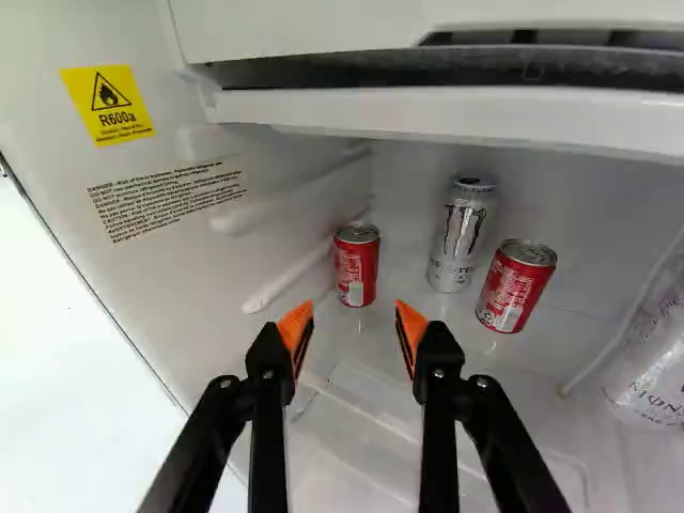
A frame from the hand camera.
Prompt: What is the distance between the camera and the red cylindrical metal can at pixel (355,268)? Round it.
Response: 31 cm

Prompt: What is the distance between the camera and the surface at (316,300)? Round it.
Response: 34 cm

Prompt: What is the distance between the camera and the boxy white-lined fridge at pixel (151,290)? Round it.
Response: 16 cm

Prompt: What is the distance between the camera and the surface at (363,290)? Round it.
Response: 33 cm

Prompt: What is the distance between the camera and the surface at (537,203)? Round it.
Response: 32 cm

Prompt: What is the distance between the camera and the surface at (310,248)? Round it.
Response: 30 cm

